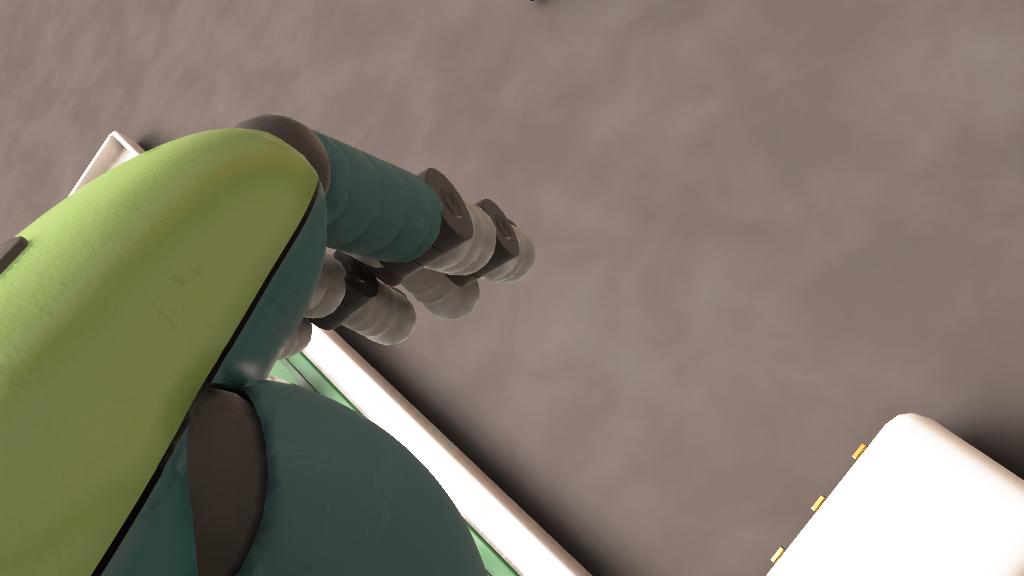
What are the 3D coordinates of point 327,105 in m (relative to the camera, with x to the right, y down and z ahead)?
(-0.117, -0.116, 0.613)

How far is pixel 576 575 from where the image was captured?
14.58 inches

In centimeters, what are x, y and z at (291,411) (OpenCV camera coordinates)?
(-2.3, 1.3, 10.0)

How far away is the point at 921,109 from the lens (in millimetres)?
381

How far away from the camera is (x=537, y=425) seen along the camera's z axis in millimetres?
430

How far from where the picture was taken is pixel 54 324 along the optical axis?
9.0cm

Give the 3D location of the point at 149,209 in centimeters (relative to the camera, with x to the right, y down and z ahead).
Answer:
(-4.1, -0.9, 10.9)

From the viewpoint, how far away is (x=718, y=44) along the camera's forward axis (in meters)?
0.451

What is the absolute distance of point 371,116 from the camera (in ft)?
1.912

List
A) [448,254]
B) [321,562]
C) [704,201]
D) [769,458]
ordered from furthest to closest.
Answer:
[704,201] > [769,458] > [448,254] > [321,562]

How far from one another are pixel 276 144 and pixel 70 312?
0.047 metres

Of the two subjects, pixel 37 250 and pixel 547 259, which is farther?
pixel 547 259

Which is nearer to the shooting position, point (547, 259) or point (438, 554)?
point (438, 554)

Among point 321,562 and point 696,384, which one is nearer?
point 321,562

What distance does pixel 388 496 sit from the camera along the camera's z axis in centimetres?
10.3

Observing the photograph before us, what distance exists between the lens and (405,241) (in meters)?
0.169

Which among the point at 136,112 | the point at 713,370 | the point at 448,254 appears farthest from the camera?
the point at 136,112

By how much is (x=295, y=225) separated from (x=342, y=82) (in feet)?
1.683

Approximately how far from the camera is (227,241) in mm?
110

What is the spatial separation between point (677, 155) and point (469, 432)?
0.523ft

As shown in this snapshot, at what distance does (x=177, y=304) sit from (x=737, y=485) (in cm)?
30.2

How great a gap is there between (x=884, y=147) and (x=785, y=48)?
0.072 m

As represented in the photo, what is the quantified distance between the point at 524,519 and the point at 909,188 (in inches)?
7.92
